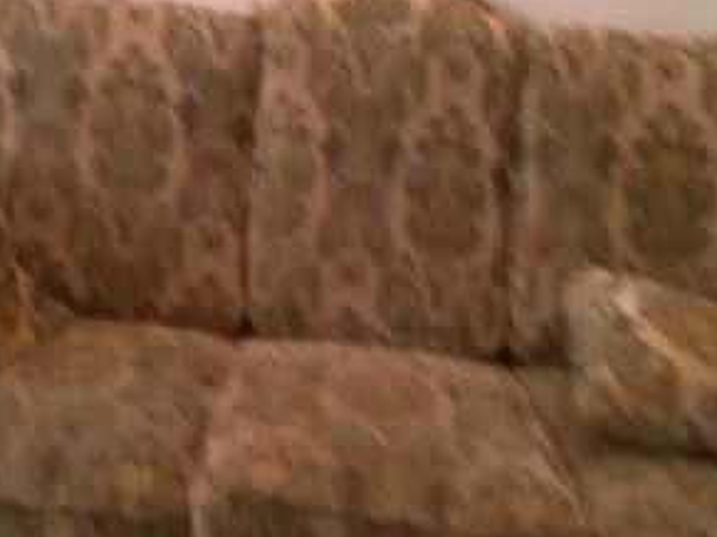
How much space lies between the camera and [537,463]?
1257mm

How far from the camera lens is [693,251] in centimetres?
167.7

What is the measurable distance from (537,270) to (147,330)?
2.633 ft

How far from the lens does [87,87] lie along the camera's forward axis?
1.659m

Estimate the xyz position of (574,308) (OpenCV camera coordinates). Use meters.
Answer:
(0.405, 0.058, 1.591)

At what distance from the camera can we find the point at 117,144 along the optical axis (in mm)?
1659

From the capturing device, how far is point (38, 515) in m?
1.094

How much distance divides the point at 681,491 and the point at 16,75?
54.54 inches

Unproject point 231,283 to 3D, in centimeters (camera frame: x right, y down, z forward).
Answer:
(-27.1, 2.4, 167.6)

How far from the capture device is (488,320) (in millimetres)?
1694

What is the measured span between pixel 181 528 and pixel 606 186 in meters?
1.016

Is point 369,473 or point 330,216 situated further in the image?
point 330,216

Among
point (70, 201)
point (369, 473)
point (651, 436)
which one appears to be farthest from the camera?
point (70, 201)

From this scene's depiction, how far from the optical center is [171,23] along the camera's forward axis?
1684 millimetres

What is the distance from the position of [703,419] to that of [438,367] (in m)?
0.476

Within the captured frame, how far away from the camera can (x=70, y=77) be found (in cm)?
165.8

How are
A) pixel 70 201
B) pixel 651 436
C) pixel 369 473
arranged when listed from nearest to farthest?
pixel 369 473, pixel 651 436, pixel 70 201

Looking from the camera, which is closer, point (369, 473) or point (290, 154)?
point (369, 473)

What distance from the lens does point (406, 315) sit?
167.8 centimetres

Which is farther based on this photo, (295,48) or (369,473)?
(295,48)

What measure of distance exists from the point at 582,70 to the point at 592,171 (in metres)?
0.158

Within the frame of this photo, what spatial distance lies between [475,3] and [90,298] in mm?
948

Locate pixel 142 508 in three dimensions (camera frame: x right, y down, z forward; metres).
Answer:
(-0.310, 0.257, 1.111)
